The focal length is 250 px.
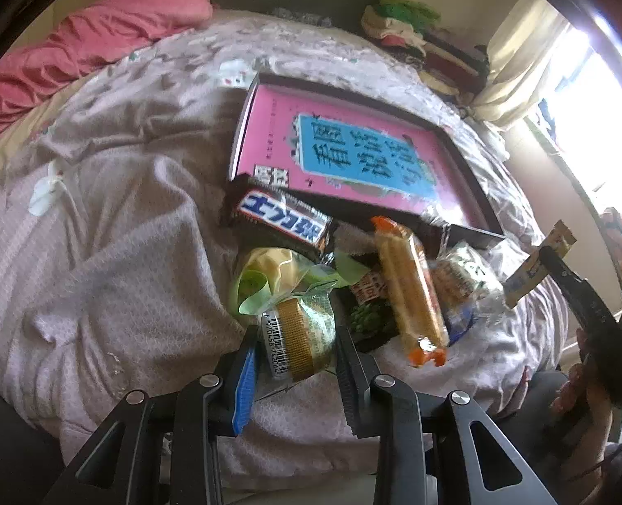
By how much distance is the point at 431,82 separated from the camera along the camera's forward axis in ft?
4.224

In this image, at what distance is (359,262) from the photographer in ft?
0.585

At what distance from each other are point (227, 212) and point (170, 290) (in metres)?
0.059

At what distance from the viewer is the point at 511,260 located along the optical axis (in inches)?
10.62

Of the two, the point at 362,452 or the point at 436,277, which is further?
the point at 436,277

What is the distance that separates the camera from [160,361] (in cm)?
11.1

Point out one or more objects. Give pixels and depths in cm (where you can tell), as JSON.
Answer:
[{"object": "green-wrapped yellow snack", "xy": [270, 269], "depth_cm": 13.4}, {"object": "brown chocolate bar", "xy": [282, 220], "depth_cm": 15.0}, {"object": "long orange wafer pack", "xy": [408, 290], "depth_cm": 14.5}, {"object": "shallow dark tray", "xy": [475, 194], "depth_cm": 28.5}, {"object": "green pea packet", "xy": [367, 317], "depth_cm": 15.6}, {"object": "clear-wrapped small cake", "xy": [300, 337]}]

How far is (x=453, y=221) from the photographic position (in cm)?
26.0

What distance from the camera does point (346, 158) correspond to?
25.6 centimetres

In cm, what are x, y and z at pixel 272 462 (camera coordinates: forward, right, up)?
(11.3, -2.2, -12.8)

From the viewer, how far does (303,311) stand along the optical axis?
106 millimetres

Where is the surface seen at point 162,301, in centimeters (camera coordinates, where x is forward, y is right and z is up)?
(12.5, -8.4, -2.7)

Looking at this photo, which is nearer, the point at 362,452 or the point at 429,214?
the point at 362,452

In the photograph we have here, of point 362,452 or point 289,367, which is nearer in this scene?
point 289,367

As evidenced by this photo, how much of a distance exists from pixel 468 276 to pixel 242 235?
170 mm

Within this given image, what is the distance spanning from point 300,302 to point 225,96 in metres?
0.275

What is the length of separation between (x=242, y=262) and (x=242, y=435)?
0.338ft

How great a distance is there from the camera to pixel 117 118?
181 millimetres
